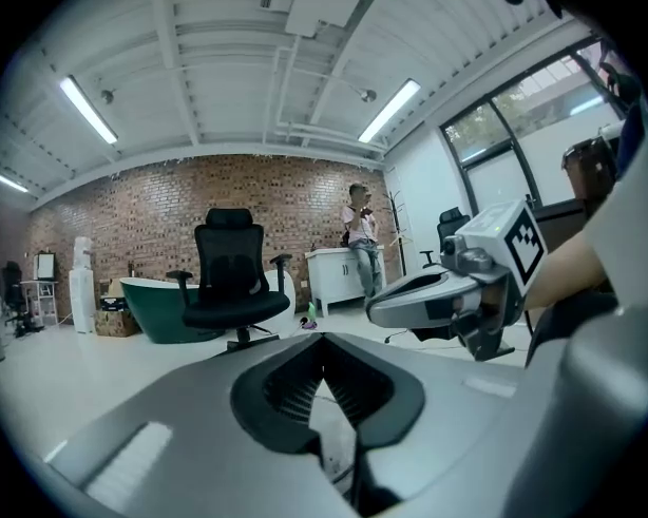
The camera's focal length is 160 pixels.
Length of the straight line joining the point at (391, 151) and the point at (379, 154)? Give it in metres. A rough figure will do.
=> 0.25
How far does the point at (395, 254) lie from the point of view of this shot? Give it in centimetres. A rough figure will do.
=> 287
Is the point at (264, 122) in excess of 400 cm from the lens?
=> no
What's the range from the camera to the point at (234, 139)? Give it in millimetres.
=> 2122
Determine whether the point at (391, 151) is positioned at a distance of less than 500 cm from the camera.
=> yes
